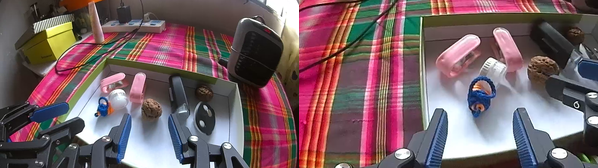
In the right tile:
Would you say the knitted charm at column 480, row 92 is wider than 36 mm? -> No
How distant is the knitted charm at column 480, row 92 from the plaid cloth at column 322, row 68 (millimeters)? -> 182 mm
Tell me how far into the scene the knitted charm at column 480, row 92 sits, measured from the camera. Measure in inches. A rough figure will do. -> 7 in
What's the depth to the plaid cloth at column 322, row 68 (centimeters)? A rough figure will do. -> 19 cm
